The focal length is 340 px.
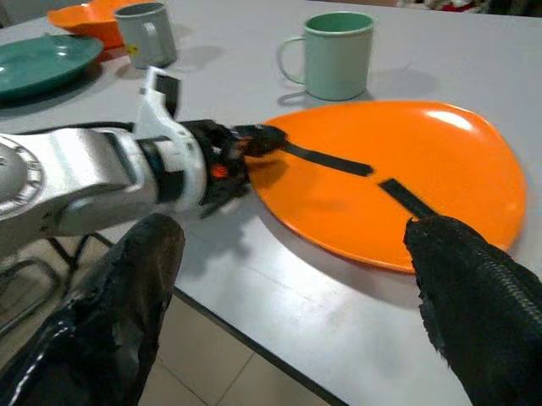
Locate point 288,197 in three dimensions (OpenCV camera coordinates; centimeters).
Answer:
(1.6, -0.2, 29.1)

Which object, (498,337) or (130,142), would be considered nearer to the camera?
(498,337)

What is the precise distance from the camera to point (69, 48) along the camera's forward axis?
0.568 meters

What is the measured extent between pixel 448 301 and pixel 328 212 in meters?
0.203

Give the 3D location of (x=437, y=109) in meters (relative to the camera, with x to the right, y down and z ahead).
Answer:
(0.175, -0.094, 0.357)

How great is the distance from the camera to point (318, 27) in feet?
1.350

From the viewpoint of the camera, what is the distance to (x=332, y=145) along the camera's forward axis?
342 millimetres

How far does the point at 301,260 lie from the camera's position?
25.1 centimetres

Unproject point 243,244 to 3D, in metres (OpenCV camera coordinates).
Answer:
(-0.020, 0.035, 0.263)

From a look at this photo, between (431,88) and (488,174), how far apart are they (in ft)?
0.549

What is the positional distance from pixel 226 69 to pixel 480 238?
0.484 meters

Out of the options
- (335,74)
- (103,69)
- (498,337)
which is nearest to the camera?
(498,337)

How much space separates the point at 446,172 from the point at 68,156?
284 mm

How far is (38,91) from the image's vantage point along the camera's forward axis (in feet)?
1.610

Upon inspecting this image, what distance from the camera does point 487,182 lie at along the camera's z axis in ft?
0.911

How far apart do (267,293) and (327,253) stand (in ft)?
0.174

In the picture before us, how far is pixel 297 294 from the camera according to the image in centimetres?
23.3

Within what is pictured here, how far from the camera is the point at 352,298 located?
22.6 cm

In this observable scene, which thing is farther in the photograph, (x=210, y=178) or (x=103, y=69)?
(x=103, y=69)

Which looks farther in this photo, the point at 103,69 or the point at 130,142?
the point at 103,69

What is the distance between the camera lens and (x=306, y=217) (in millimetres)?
275

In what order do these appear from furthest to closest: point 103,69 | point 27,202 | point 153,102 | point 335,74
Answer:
point 103,69 > point 335,74 > point 153,102 > point 27,202

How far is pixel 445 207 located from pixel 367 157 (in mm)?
85
